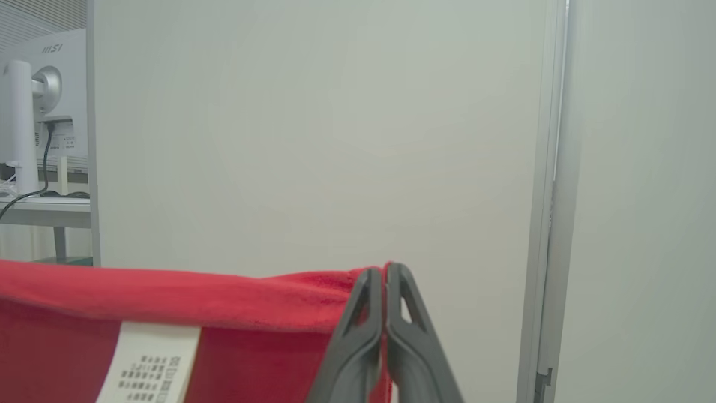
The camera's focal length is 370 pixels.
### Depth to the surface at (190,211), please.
Roughly 82.6 cm

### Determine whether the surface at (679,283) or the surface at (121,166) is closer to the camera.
The surface at (679,283)

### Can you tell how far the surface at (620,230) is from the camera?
Roughly 56.2 cm

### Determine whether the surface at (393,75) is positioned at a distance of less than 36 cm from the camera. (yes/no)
No

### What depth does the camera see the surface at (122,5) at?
Roughly 85.3 cm

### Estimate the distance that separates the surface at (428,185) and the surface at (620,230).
Roughly 31.8 cm

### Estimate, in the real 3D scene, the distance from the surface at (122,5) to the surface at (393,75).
Roughly 62.0 cm

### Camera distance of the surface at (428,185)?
Roughly 66.4 cm

